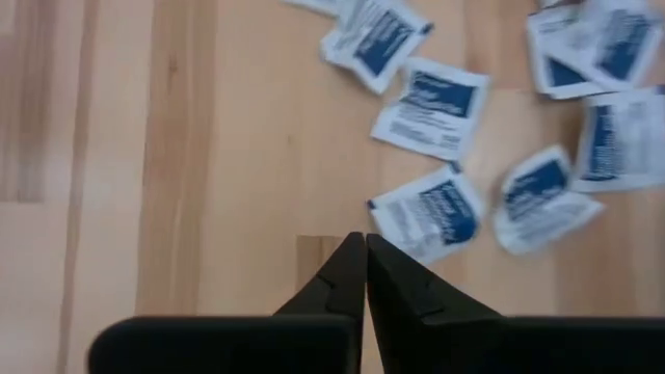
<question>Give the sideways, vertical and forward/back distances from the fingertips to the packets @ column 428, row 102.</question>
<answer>Right: 40 millimetres, up: 36 millimetres and forward: 86 millimetres</answer>
